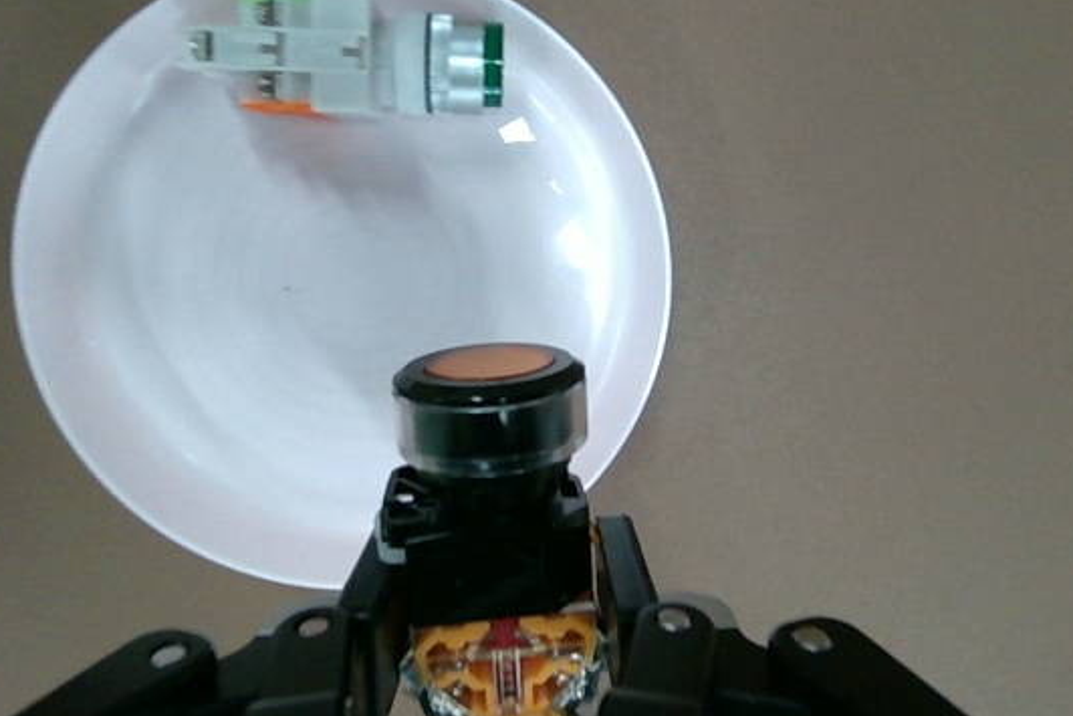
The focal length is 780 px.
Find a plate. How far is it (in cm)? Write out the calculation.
Location: (232, 269)
Edges: (35, 378), (634, 131)
Apparent size = √((634 − 35)² + (378 − 131)²) = 648 px
Real size ≈ 18.4 cm
Distance = focal length × real size ÷ apparent size = 780 × 18.4 ÷ 648 = 22.1 cm
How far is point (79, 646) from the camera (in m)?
0.251
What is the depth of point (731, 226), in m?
0.246
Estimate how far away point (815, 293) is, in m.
0.251
